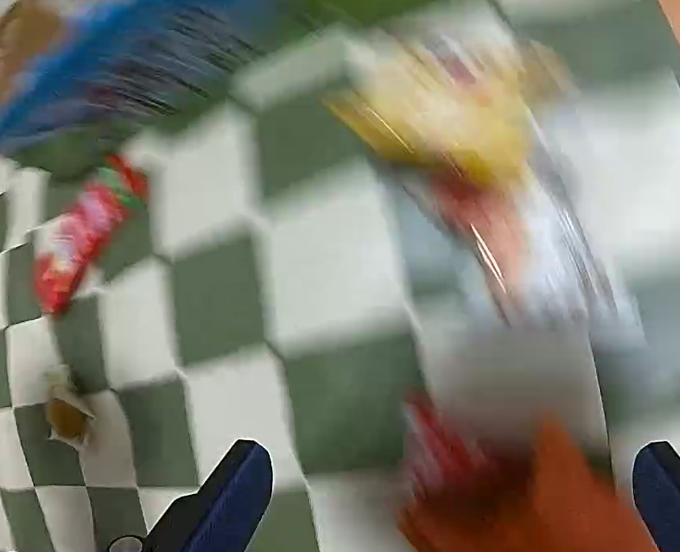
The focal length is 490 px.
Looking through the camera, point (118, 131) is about 340 millimeters away.
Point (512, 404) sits 211 millimeters from the camera.
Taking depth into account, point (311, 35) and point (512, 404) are 242 millimeters apart.
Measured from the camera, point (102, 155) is 366 millimeters away.
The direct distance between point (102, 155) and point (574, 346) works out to 371 millimeters.
